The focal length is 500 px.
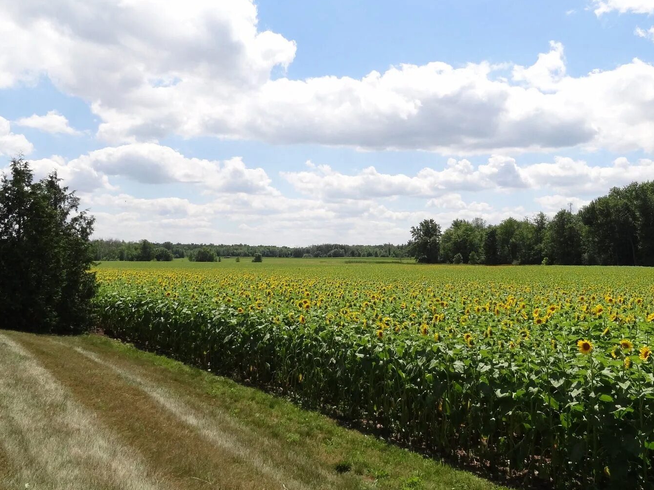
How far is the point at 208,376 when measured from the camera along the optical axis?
1202cm

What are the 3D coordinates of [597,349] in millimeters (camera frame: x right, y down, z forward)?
(3525, 1359, 6380)

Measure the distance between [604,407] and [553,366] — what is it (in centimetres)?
80

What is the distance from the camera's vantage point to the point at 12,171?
16713 mm

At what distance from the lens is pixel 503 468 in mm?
6506

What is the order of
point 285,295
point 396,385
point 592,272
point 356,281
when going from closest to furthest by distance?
point 396,385
point 285,295
point 356,281
point 592,272

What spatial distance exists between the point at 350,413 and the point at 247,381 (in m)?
3.57

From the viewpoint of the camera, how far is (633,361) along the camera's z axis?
5437 mm

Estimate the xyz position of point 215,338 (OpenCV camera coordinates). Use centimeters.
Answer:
(-268, 226, 1234)

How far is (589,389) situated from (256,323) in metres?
7.37

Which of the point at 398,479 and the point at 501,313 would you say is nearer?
the point at 398,479

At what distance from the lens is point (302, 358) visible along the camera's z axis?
382 inches

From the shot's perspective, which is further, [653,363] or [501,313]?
[501,313]

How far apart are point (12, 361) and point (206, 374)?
3948 millimetres

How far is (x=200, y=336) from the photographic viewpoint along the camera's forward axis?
13.0 m

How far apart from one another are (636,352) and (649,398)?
73.7 inches

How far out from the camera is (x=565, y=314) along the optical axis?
9.37m

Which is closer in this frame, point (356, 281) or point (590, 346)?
point (590, 346)

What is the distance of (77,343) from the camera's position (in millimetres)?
14826

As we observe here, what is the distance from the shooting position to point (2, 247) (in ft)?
53.3

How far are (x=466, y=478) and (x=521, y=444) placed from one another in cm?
83

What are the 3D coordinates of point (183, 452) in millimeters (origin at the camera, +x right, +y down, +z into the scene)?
(-1748, 2542, 6310)

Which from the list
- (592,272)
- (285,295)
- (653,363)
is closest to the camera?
(653,363)
